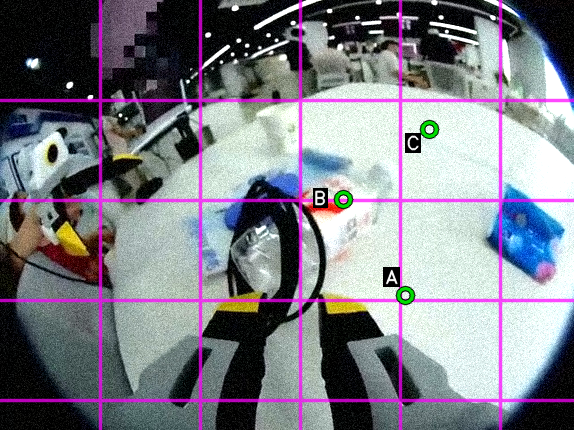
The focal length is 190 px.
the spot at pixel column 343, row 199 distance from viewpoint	13.8 cm
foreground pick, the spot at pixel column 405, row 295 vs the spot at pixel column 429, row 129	the spot at pixel column 405, row 295
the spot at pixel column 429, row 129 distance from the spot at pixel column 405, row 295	34.2 cm
